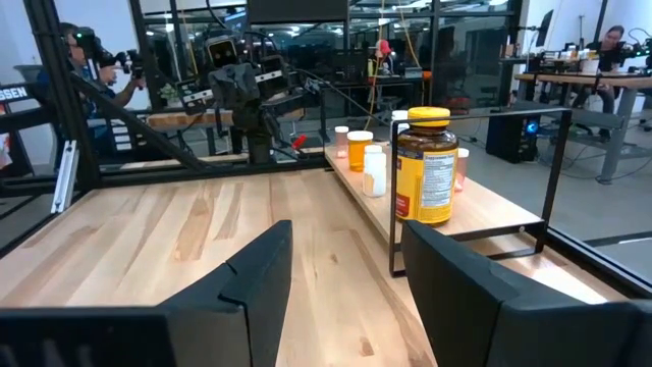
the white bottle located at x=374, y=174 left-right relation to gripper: right
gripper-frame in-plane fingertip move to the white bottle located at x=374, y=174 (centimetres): right by 5.9, down by 10.5
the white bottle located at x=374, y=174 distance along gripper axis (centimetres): 35.7
